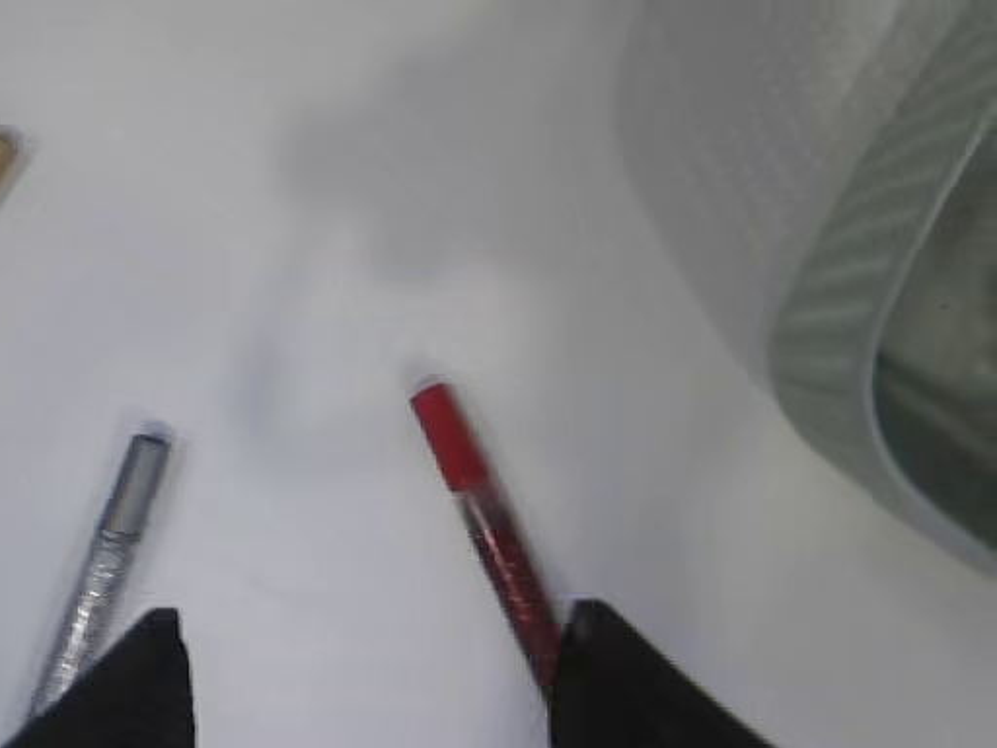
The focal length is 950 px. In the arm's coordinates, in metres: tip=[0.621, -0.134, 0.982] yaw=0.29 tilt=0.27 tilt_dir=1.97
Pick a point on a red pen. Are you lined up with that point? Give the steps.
Red pen: pixel (489, 536)
Spot straight below the gripper: (374, 419)
Error right in the picture ≈ 0.037 m
Error up in the picture ≈ -0.035 m
Picture right, in the arm's axes = (cos(yaw), sin(yaw)) = (cos(0.29), sin(0.29)) = (0.958, 0.286)
Picture up, in the arm's axes = (-sin(yaw), cos(yaw)) = (-0.286, 0.958)
Move = error right * picture right + error up * picture up = 0.037 * (0.958, 0.286) + (-0.035) * (-0.286, 0.958) = (0.045, -0.023) m
New position = tip + move = (0.621, -0.134) + (0.045, -0.023) = (0.666, -0.157) m
Length of the move = sqrt(0.045^2 + (-0.023)^2) = 0.051 m
Lined up (within 0.02 m)? 0.051 >= 0.02, so no
